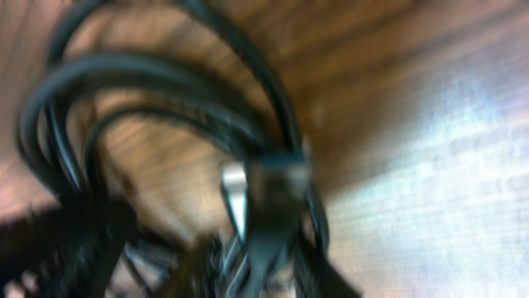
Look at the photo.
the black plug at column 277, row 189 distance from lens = 0.074 m
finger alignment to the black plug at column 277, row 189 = right: 0.004 m; up: 0.030 m
